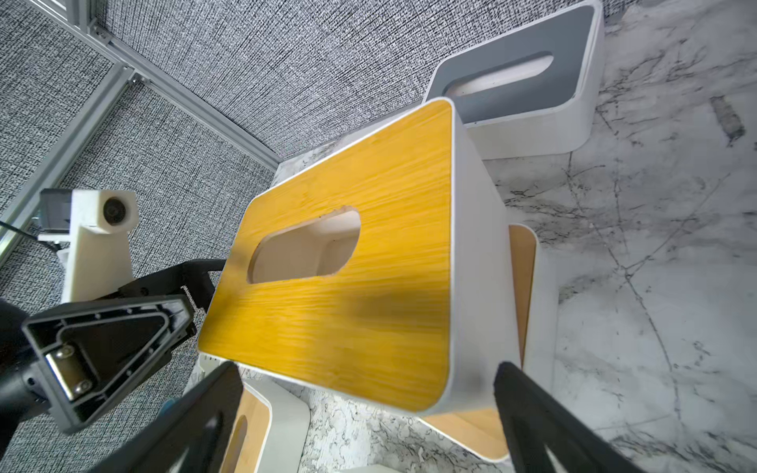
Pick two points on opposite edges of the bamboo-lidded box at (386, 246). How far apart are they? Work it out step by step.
Actual size ≈ 12.4 cm
Edges: (347, 394), (424, 104)
Size in the image = √((424 − 347)² + (394 − 104)²) = 300 px
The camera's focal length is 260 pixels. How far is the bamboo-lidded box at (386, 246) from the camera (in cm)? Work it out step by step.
Depth = focal length × actual size ÷ size in the image = 260 × 12.4 ÷ 300 = 10.7 cm
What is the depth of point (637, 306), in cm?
19.2
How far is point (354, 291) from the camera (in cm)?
11.1
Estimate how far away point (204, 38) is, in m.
0.530
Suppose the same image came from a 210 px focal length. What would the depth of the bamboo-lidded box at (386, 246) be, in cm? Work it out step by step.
Depth = focal length × actual size ÷ size in the image = 210 × 12.4 ÷ 300 = 8.7 cm
